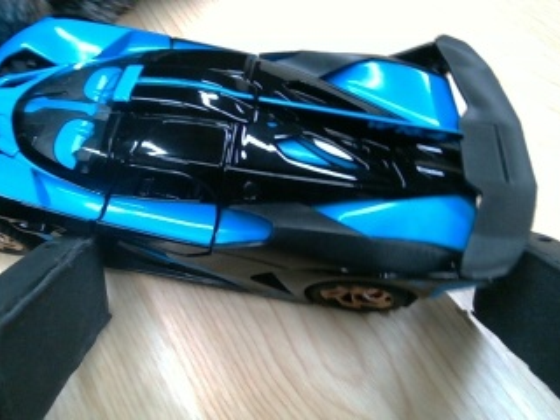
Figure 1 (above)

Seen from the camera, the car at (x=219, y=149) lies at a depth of 0.07 metres.
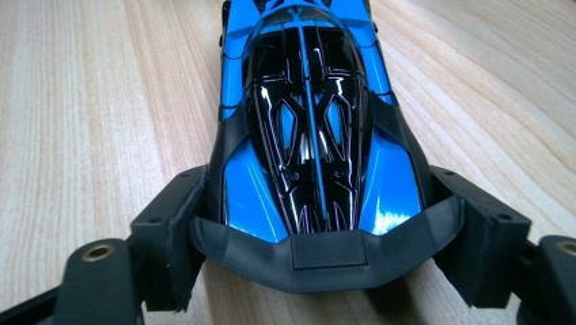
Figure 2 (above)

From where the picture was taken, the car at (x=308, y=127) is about 0.08 metres away.
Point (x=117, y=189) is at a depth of 0.12 metres.
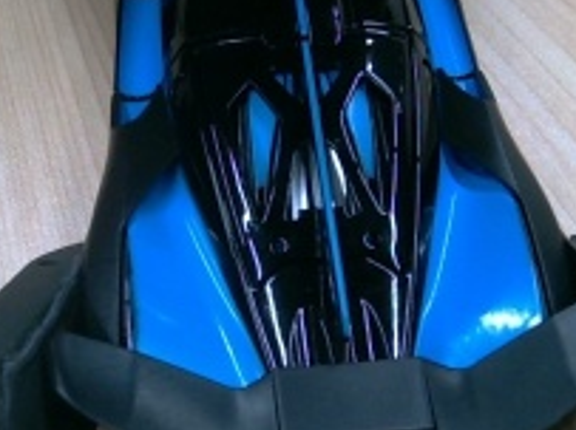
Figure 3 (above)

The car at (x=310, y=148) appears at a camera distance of 0.08 metres.
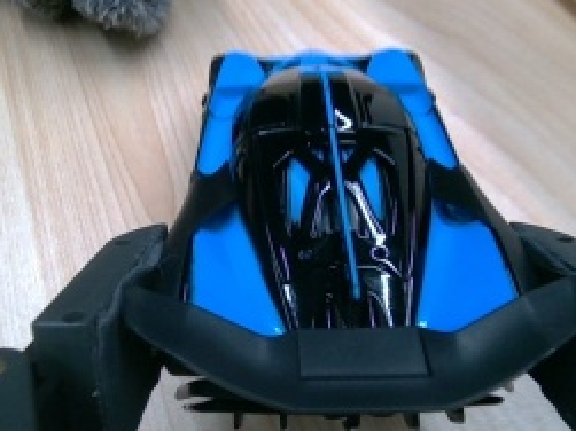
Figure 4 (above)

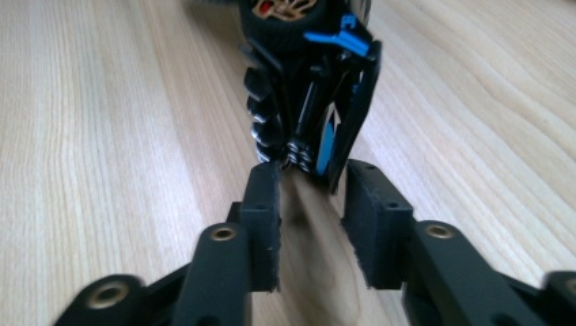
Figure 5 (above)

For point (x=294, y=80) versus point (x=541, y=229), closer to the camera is point (x=294, y=80).
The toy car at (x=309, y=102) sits 0.08 metres from the camera.
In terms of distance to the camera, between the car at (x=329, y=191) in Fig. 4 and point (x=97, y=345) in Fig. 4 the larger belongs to the car at (x=329, y=191) in Fig. 4.
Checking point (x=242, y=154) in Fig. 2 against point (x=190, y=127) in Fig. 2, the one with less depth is point (x=242, y=154) in Fig. 2.
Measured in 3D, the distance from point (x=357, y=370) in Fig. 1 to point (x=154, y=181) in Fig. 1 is 0.07 metres.
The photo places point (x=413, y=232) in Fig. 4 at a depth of 0.08 metres.
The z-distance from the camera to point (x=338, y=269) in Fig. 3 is 0.07 metres.
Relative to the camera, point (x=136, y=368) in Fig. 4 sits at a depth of 0.08 metres.
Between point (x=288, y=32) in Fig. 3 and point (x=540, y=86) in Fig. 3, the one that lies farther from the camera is point (x=540, y=86) in Fig. 3.
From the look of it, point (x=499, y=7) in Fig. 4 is 0.23 metres from the camera.
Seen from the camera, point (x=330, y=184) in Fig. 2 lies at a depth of 0.07 metres.
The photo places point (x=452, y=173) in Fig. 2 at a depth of 0.08 metres.
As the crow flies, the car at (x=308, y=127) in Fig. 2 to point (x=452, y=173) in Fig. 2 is 0.04 metres.
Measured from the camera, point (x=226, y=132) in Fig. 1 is 0.08 metres away.
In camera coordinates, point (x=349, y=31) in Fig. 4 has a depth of 0.22 metres.
